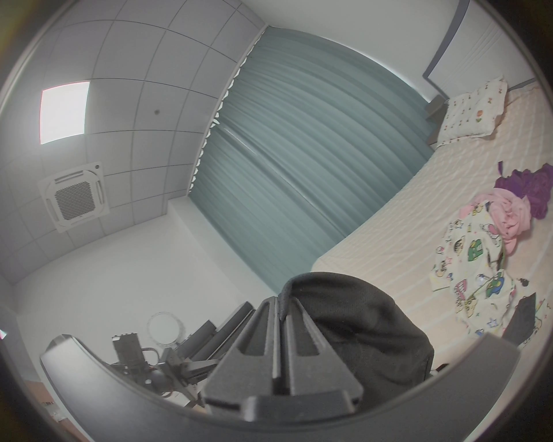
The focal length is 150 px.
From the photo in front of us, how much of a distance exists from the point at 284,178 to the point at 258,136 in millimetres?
663

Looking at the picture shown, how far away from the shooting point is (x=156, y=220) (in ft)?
8.183

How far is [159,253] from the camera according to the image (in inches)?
85.80

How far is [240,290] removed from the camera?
226.2 cm

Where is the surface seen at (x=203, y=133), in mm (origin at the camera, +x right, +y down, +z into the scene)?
(-1209, -1467, 2104)

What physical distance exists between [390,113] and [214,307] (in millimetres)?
3421

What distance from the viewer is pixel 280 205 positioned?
1941mm

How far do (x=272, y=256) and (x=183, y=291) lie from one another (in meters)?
1.571

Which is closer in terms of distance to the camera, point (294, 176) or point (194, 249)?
point (294, 176)

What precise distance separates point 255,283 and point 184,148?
2575 millimetres

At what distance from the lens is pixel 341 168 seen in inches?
56.75

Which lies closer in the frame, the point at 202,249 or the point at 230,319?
the point at 230,319

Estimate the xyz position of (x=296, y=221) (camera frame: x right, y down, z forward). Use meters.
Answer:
(0.259, 0.003, 1.901)

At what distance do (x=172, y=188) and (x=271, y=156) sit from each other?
200.9 cm

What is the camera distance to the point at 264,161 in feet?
6.042

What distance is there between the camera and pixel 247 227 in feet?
7.683

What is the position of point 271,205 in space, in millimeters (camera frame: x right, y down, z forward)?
(-57, -218, 2002)

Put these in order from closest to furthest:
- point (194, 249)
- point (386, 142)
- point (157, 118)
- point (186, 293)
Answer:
point (386, 142) → point (157, 118) → point (186, 293) → point (194, 249)

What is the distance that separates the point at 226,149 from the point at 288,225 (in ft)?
4.827

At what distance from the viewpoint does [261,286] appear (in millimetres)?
2502

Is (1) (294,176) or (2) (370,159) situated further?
(1) (294,176)

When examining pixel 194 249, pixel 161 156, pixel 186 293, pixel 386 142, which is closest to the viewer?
pixel 386 142

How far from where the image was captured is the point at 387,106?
100.6 centimetres
